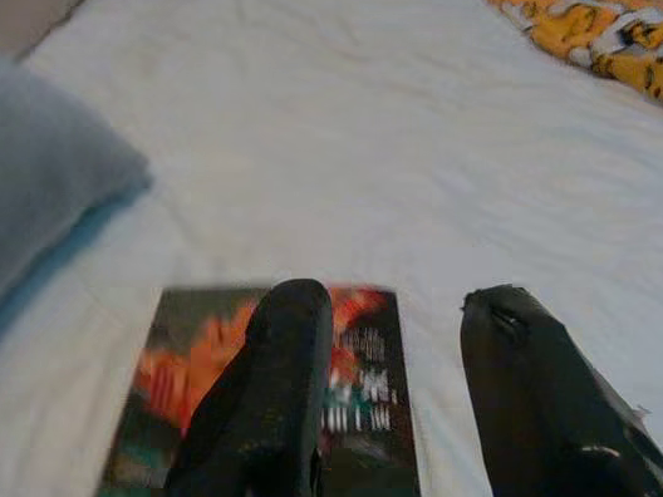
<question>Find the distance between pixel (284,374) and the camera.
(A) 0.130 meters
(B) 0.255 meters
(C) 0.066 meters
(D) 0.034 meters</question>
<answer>(C) 0.066 meters</answer>
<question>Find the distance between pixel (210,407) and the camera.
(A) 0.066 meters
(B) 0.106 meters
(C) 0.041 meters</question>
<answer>(A) 0.066 meters</answer>
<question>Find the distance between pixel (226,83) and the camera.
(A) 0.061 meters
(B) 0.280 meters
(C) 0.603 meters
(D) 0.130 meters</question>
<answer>(C) 0.603 meters</answer>
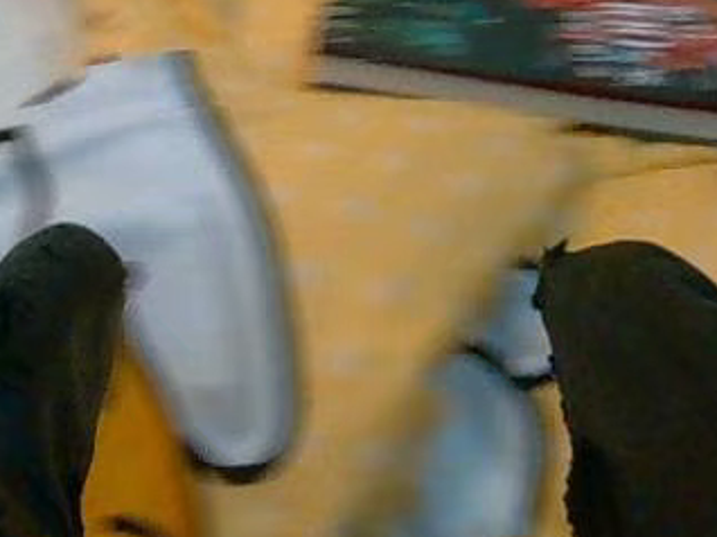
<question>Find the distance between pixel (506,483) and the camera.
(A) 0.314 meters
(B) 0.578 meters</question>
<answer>(A) 0.314 meters</answer>
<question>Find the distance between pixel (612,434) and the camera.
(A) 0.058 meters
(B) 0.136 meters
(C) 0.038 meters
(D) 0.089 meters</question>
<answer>(D) 0.089 meters</answer>
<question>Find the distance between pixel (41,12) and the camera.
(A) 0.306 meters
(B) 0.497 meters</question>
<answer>(B) 0.497 meters</answer>
